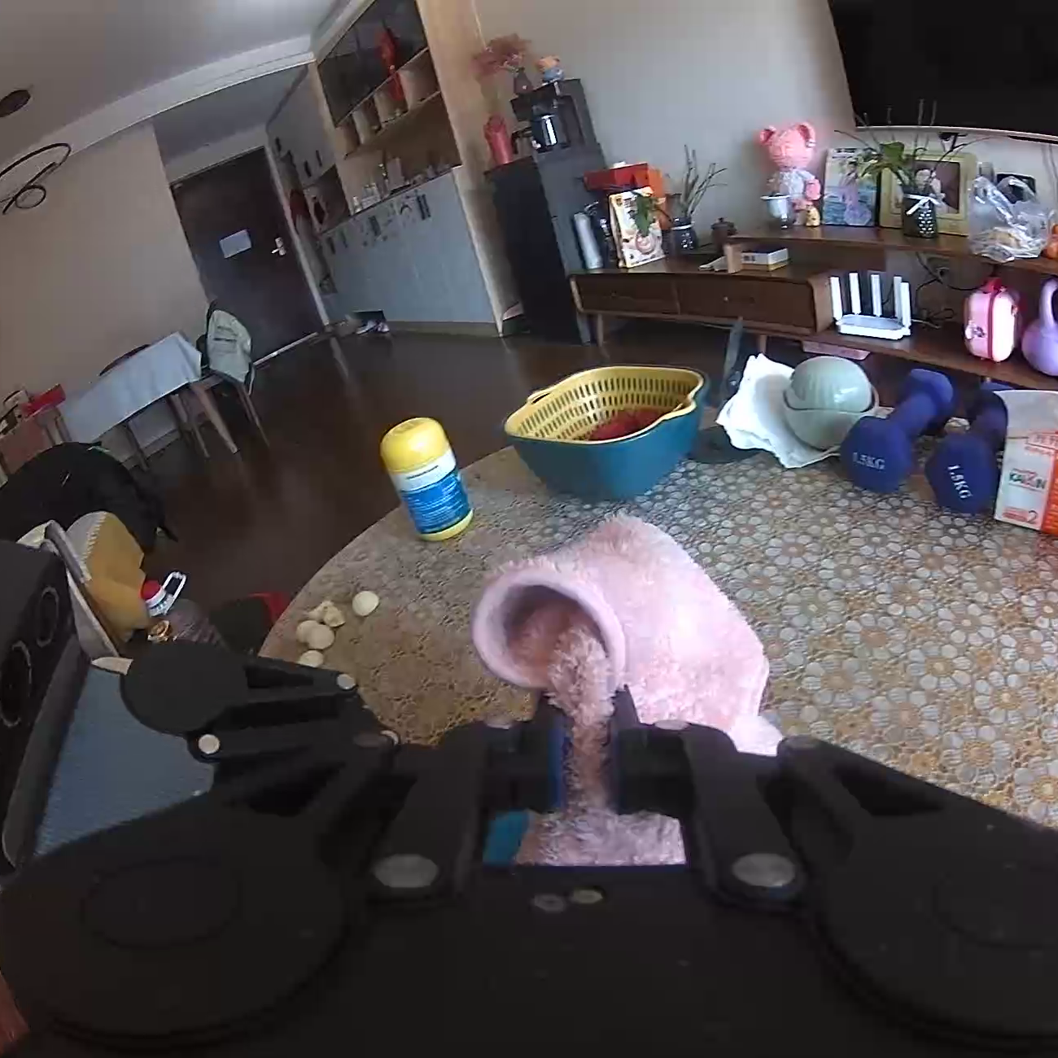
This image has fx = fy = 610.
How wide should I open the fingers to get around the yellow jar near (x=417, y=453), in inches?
2.3 inches
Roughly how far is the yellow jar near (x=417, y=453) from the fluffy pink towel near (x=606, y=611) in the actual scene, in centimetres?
42.9 centimetres
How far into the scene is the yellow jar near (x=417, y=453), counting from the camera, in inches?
20.5 inches
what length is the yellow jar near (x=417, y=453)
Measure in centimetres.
11.7 centimetres
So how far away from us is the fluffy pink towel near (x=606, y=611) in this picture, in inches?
5.3 inches
